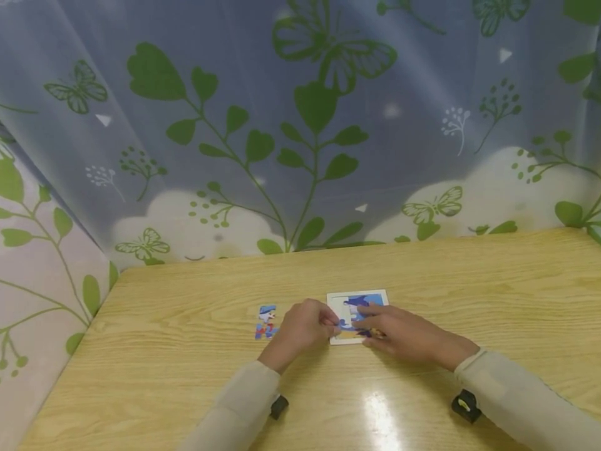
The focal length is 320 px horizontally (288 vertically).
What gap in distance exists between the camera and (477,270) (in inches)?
22.94

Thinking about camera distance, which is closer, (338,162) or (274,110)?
(274,110)

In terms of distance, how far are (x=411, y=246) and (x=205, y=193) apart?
430 mm

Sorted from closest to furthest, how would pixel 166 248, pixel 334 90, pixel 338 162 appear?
pixel 334 90
pixel 338 162
pixel 166 248

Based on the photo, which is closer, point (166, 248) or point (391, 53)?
point (391, 53)

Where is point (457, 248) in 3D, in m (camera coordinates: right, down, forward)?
(0.316, 0.052, 0.631)

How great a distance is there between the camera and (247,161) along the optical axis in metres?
0.545

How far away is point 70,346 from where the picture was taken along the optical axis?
571mm

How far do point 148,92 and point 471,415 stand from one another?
2.134 ft

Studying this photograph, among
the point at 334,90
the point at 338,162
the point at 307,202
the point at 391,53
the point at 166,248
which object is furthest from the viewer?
the point at 166,248

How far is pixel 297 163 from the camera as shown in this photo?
54.8 centimetres

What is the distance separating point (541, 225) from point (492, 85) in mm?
353

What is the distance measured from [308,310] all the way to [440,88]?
1.367ft

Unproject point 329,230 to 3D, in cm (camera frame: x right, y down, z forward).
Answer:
(6.0, 1.1, 65.5)

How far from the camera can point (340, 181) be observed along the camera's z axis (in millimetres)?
576

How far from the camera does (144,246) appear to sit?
0.692 metres

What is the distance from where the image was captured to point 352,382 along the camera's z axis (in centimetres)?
46.3

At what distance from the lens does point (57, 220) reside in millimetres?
592

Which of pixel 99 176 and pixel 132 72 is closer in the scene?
pixel 132 72

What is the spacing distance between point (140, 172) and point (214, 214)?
0.501 ft

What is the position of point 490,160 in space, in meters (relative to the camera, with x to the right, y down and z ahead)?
(0.337, -0.129, 0.554)

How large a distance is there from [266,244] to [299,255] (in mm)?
78

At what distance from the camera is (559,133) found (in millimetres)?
501
